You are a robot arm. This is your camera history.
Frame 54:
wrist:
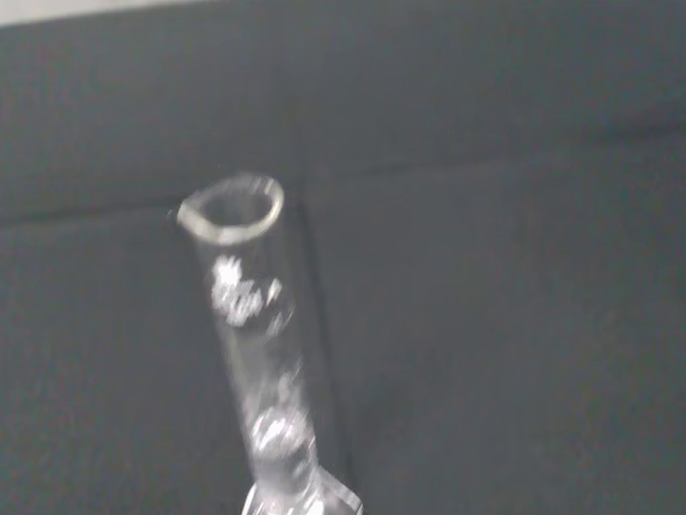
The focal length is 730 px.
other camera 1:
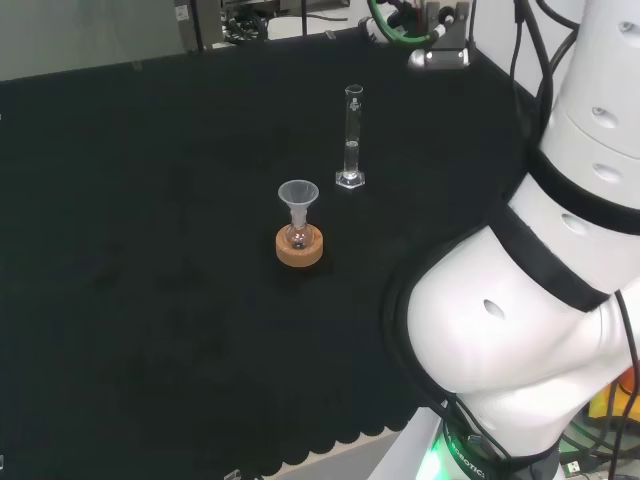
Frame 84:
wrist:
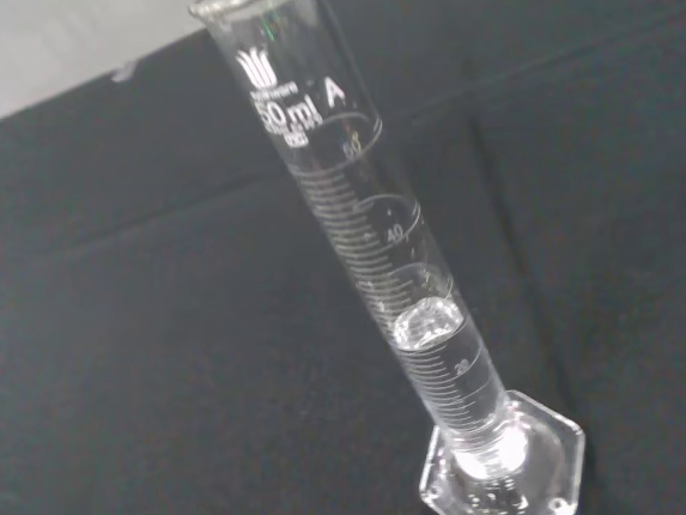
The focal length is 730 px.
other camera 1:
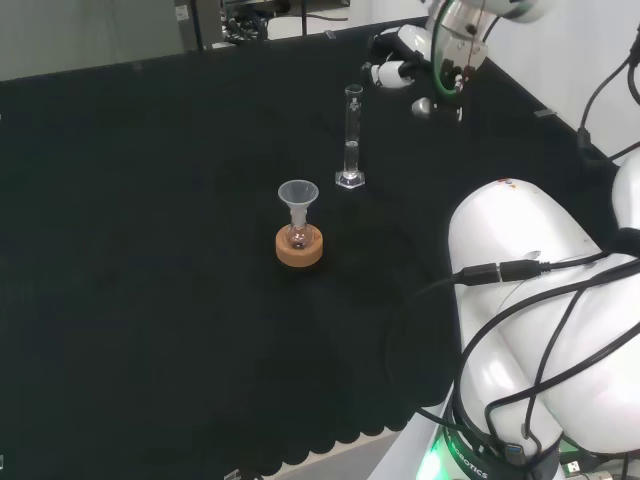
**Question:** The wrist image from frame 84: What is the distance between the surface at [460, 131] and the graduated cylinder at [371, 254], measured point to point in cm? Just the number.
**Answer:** 28.0

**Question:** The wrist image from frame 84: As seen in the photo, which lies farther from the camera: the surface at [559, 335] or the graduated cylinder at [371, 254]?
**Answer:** surface at [559, 335]

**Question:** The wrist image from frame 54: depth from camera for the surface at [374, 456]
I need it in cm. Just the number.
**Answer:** 38.3

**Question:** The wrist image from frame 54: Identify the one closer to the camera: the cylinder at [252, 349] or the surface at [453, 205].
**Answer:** cylinder at [252, 349]

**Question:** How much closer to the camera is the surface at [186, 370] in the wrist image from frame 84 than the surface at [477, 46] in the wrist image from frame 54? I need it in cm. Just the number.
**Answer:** 29.6

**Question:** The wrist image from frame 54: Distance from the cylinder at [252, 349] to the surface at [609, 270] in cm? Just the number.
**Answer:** 30.4

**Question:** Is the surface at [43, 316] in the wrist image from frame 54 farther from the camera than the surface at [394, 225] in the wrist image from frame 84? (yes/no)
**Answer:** Yes

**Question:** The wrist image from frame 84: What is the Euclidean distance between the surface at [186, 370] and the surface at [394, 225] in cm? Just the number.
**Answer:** 23.7

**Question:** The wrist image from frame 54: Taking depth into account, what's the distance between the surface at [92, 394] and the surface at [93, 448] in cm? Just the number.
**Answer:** 3.7

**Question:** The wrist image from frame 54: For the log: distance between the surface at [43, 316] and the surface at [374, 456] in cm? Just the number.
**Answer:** 23.4

